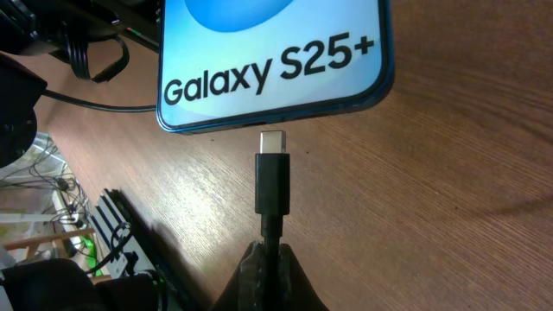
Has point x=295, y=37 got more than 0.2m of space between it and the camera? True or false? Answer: false
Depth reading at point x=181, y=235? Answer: The distance between the lens and point x=181, y=235 is 0.373m.
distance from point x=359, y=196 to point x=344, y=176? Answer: distance from point x=359, y=196 to point x=344, y=176 is roughly 0.024m
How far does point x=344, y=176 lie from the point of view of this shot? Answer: The scene depth at point x=344, y=176 is 0.278m.
